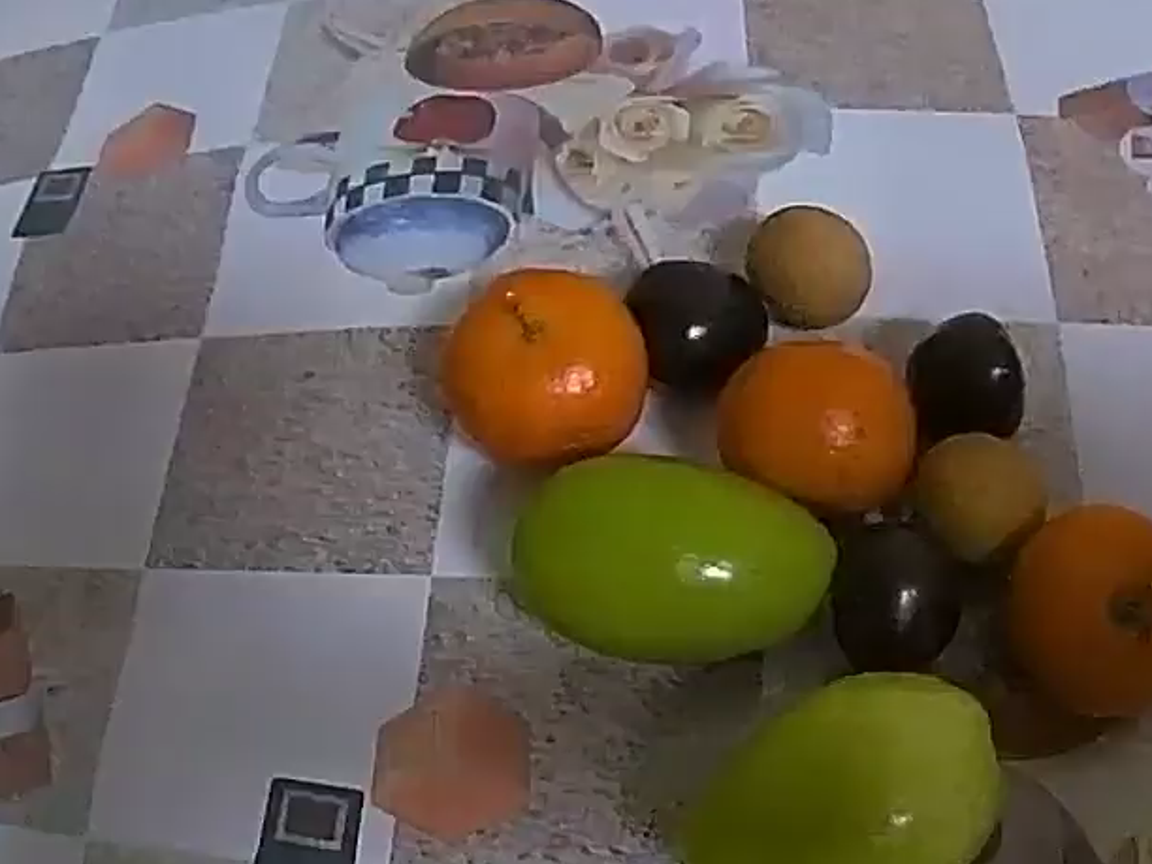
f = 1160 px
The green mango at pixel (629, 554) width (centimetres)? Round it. 3
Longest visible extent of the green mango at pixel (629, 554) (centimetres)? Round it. 5
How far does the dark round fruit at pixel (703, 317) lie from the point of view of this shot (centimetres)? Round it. 22
